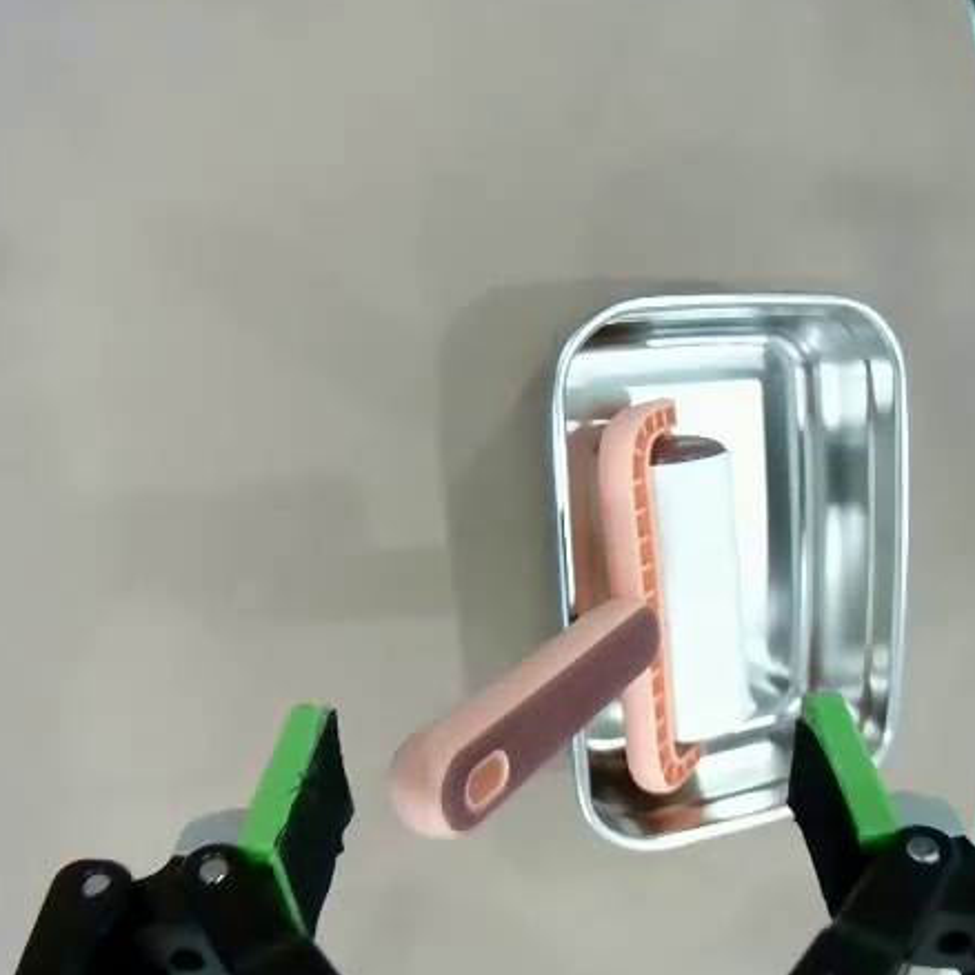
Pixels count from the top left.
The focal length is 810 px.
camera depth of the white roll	26.0 cm
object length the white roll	10.6 cm
